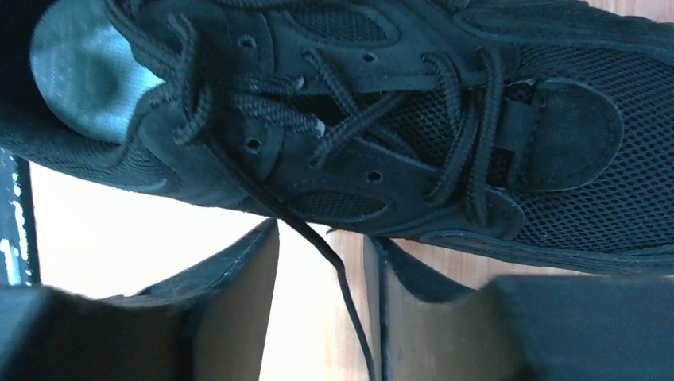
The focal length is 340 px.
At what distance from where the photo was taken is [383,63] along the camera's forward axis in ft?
0.281

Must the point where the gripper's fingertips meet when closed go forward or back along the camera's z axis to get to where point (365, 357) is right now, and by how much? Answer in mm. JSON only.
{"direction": "forward", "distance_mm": 35}

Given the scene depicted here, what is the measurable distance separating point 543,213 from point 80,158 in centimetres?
13.8

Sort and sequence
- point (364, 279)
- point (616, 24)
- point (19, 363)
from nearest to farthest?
point (19, 363) → point (616, 24) → point (364, 279)

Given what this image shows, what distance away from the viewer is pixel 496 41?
0.092m

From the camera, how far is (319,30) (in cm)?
8.3

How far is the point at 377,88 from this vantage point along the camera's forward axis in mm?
84

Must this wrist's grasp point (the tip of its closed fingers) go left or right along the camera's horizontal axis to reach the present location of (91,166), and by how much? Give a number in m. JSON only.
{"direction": "left", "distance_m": 0.070}

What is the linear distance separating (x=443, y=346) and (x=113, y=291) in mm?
245

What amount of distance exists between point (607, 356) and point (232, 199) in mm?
79

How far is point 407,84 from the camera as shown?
0.281 feet

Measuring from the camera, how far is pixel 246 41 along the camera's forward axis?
0.078m

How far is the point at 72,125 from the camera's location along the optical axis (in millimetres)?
137

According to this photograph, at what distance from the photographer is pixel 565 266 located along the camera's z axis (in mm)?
98

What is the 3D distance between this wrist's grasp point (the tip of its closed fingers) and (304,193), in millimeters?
67

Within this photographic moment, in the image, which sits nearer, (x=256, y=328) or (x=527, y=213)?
(x=527, y=213)

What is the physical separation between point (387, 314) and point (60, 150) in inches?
4.59

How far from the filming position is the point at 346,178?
0.265ft

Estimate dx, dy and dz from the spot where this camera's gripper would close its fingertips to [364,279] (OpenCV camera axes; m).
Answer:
(0.022, 0.030, 0.029)

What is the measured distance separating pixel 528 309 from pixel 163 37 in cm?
8.0

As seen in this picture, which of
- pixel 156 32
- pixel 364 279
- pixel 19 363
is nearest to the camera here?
pixel 19 363

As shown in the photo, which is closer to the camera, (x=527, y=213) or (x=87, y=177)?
(x=527, y=213)

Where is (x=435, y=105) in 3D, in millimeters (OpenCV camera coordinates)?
(26, -21, 86)

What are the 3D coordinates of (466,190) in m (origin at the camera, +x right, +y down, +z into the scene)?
(0.032, 0.001, 0.083)

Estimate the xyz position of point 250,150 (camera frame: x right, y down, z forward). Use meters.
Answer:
(-0.019, -0.009, 0.076)

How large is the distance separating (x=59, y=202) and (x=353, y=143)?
0.815ft

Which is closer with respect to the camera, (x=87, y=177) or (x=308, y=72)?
(x=308, y=72)
